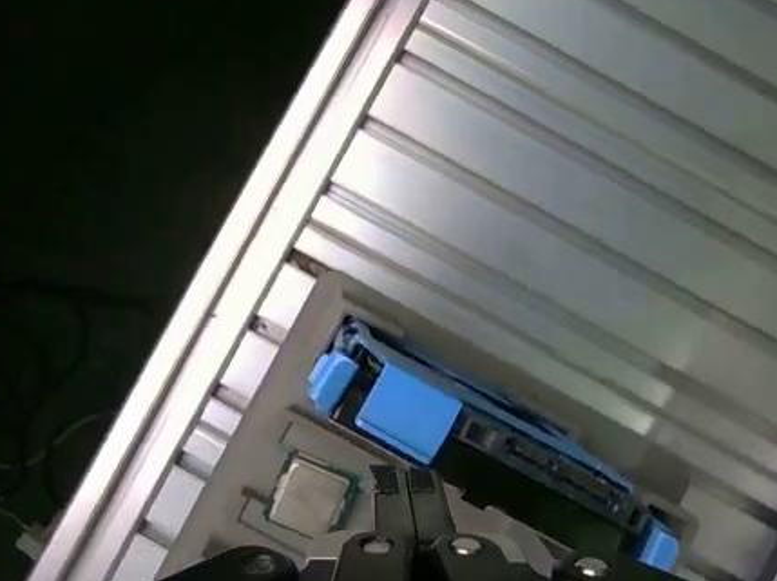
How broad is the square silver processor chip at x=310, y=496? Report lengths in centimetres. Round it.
4 cm or so.

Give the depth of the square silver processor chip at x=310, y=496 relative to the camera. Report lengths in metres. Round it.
Close to 0.35 m.

